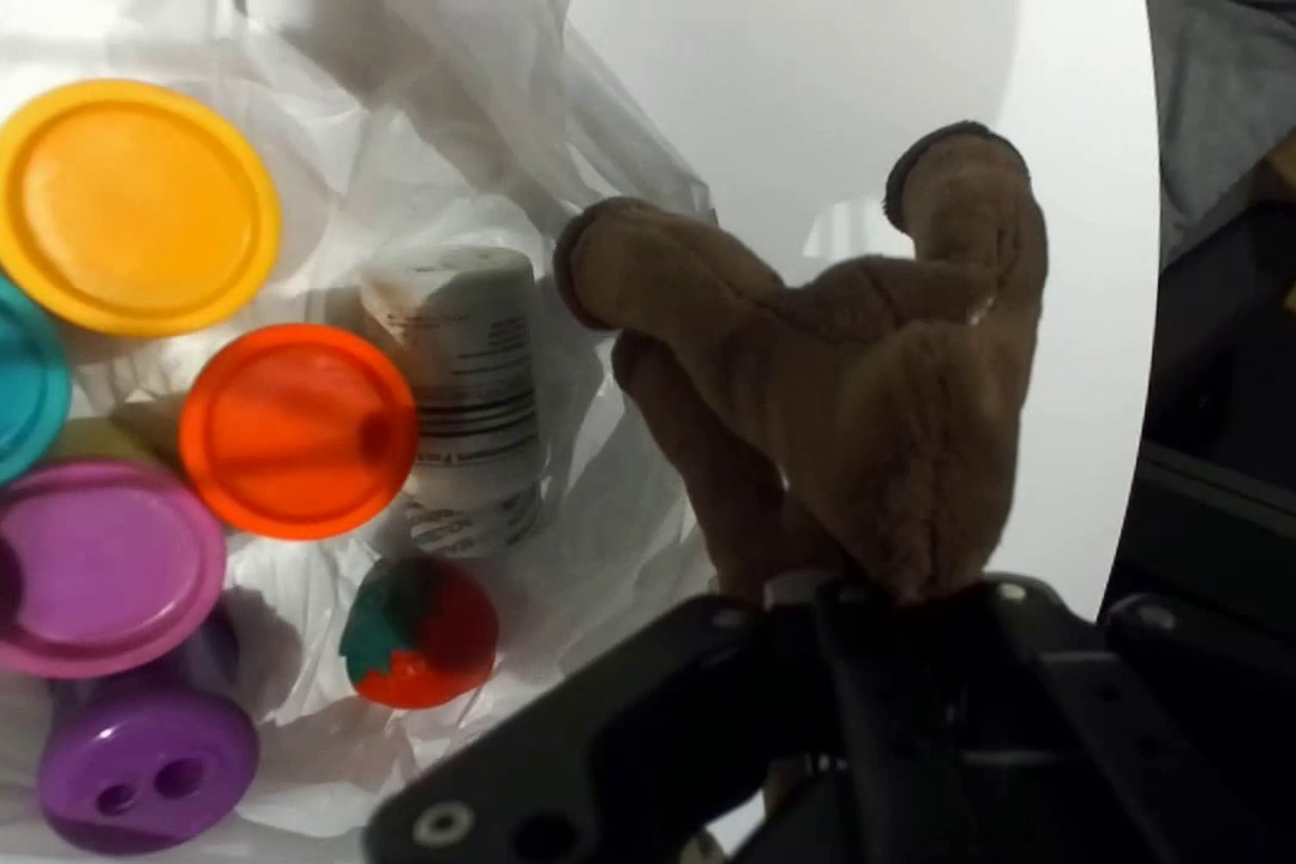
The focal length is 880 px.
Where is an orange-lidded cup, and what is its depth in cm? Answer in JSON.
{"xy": [300, 430], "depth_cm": 21.2}
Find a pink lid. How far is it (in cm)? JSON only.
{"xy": [87, 550], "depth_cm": 19.4}
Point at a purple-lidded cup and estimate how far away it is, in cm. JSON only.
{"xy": [150, 757], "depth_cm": 21.0}
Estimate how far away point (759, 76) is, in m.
0.310
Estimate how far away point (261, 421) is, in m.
0.208
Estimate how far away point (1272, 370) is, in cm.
157.9
